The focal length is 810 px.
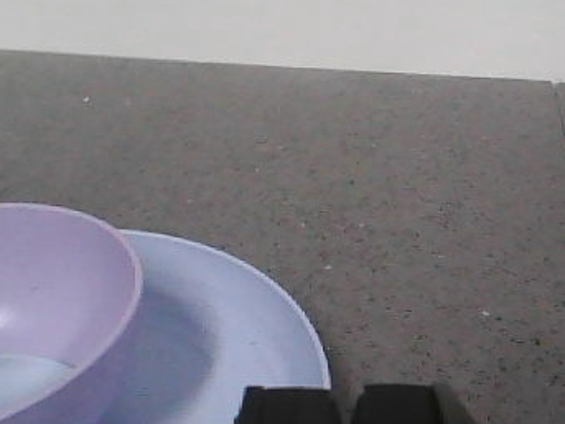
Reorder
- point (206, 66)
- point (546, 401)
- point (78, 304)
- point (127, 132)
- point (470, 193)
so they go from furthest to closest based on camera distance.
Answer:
1. point (206, 66)
2. point (127, 132)
3. point (470, 193)
4. point (78, 304)
5. point (546, 401)

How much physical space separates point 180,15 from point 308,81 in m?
0.116

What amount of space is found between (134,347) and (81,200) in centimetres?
20.6

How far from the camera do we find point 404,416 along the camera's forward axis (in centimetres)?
10.7

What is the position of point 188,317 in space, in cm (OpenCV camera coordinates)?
(-3.9, 4.5, 34.9)

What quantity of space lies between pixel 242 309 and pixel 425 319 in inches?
3.35

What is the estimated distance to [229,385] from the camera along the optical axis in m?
0.323

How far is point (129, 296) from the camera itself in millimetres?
300

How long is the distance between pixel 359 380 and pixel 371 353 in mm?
17

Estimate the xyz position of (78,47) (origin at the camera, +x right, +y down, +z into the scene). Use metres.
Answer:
(-0.164, -0.133, 0.680)

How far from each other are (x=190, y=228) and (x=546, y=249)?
0.188 m

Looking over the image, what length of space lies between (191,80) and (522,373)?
0.377m

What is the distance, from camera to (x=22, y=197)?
47.9 centimetres

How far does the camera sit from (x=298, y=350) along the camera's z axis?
0.316 m

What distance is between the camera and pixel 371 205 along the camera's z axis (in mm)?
457

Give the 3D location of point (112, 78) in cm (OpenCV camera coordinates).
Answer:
(-12.7, -10.1, 63.4)

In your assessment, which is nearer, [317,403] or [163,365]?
[317,403]

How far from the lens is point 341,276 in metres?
0.398

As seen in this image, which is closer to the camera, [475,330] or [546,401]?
[546,401]

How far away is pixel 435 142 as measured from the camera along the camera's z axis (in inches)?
20.67

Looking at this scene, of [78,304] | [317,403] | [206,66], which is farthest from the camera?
[206,66]

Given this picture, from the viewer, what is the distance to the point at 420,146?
0.521 m

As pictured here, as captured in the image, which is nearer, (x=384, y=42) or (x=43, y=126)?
(x=43, y=126)
